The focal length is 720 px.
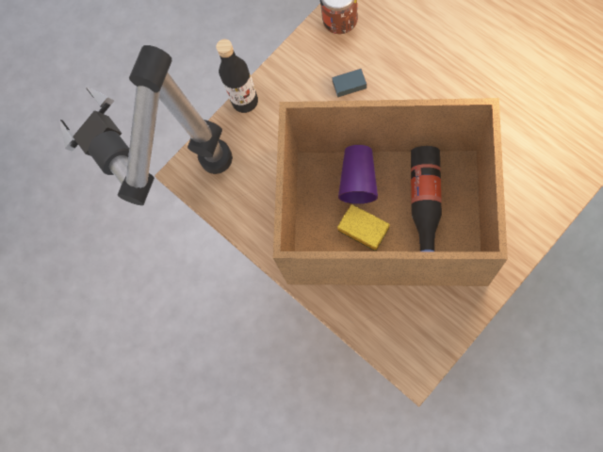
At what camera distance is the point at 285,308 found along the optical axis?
2.346 meters

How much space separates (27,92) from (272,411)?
1473 mm

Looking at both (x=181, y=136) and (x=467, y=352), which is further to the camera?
(x=181, y=136)

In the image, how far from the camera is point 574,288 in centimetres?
227.3

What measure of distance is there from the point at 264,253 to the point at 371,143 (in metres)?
0.317

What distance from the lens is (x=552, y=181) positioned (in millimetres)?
1479

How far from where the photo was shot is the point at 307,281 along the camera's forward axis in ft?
4.704

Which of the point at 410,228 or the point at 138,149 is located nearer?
the point at 138,149

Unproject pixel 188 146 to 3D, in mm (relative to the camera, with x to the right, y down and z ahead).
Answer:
(-225, -159, 1444)

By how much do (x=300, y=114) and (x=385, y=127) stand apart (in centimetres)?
17.4

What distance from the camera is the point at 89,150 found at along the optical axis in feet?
4.733

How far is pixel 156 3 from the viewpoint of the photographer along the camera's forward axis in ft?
8.960

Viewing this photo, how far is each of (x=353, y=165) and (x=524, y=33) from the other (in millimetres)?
502

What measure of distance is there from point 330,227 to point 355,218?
0.060m

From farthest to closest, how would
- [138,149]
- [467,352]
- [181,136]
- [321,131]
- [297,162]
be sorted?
[181,136] → [467,352] → [297,162] → [321,131] → [138,149]

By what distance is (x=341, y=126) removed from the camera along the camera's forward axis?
1415 mm

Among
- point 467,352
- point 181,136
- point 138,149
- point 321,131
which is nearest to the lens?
point 138,149

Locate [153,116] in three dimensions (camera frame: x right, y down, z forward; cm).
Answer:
(-26.0, -19.2, 126.7)

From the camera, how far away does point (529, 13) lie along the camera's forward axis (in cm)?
159.3

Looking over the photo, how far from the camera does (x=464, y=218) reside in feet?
4.827

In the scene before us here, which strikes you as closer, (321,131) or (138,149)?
(138,149)

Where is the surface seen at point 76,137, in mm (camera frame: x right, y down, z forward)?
(-457, -181, 1472)

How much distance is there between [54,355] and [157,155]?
759 mm
